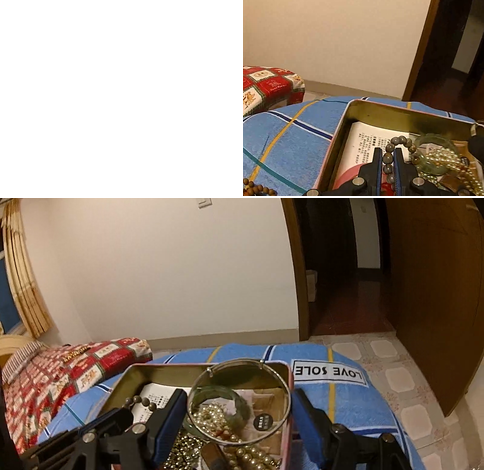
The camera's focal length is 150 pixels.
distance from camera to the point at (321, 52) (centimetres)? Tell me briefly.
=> Its depth is about 118.0 centimetres.
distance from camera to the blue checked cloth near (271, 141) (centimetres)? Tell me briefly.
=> Its depth is about 15.9 centimetres.
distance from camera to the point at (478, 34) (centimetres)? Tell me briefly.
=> Its depth is about 197.7 centimetres.
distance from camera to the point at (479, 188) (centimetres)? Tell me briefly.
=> Its depth is about 11.5 centimetres.
